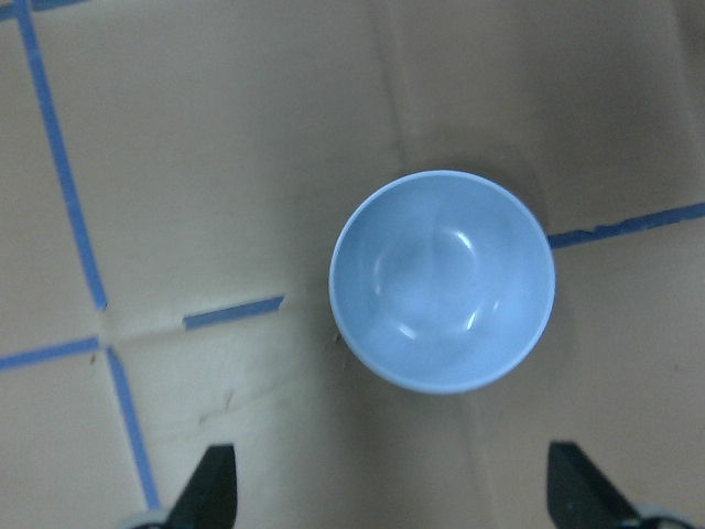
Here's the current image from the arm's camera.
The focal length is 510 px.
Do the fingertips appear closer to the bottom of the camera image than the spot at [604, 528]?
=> No.
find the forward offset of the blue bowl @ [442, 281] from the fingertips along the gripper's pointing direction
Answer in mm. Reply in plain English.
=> The along-axis distance from the fingertips to the blue bowl @ [442, 281] works out to 194mm.
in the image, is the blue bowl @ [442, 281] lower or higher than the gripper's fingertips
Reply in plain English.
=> In the image, the blue bowl @ [442, 281] appears higher than the gripper's fingertips.
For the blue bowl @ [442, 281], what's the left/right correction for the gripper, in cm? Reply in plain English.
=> The left/right gap between the gripper fingers and the blue bowl @ [442, 281] measures 4.7cm to the right.
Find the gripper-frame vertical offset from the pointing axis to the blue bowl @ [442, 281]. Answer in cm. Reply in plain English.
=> For the arm to point straight at the blue bowl @ [442, 281], its up/down shift in gripper coordinates is 2.7cm up.
